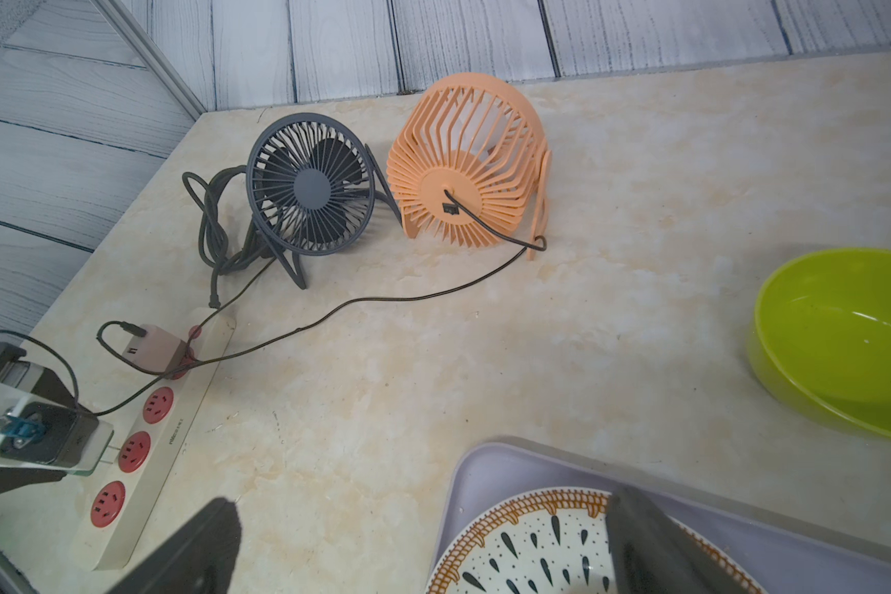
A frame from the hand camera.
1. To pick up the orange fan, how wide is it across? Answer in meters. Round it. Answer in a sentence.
It's about 0.14 m across.
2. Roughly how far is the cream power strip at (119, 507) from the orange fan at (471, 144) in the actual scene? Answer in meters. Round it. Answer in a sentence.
It's about 0.44 m.
